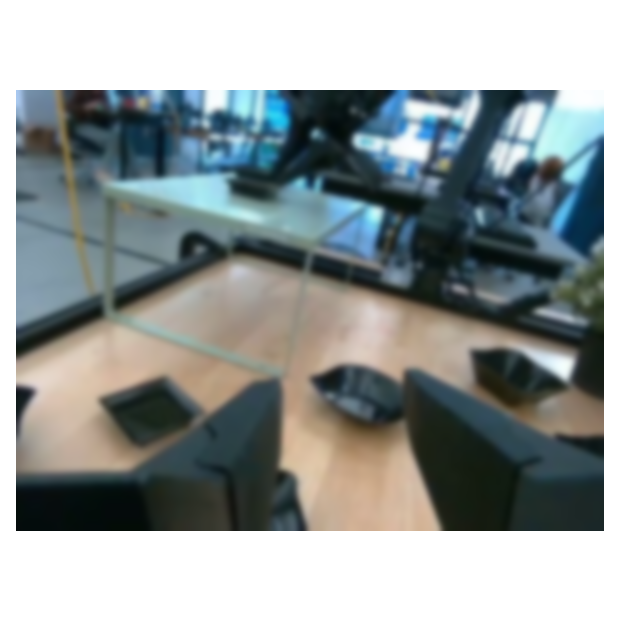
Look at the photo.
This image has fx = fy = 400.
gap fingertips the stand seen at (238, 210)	32.5 cm.
